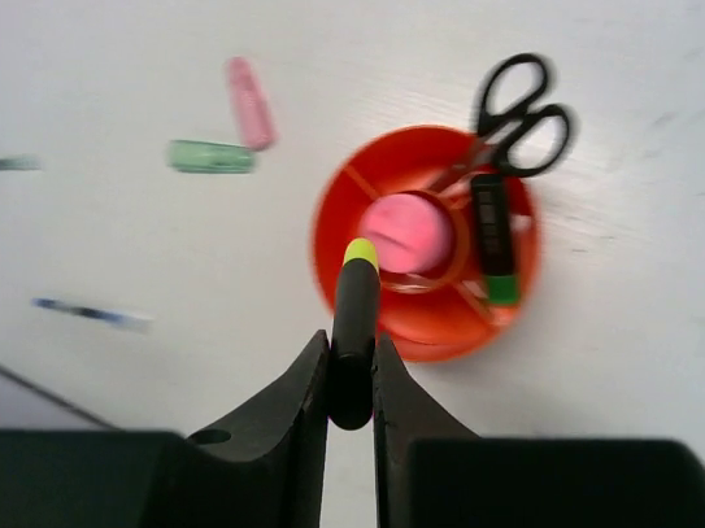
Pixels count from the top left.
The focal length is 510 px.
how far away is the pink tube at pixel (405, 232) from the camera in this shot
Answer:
25.8 centimetres.
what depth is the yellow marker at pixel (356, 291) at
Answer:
16.9 centimetres.
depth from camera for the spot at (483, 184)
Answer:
29.3 centimetres.
